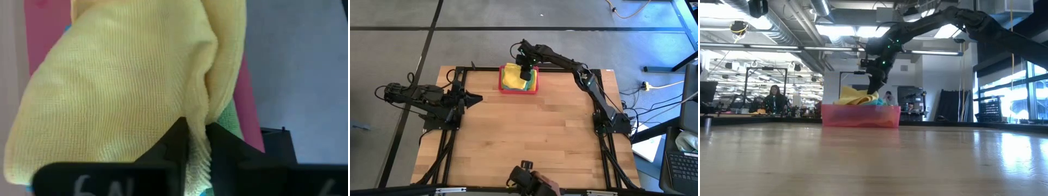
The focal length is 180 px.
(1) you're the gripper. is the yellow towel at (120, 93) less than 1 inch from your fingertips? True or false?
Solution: False.
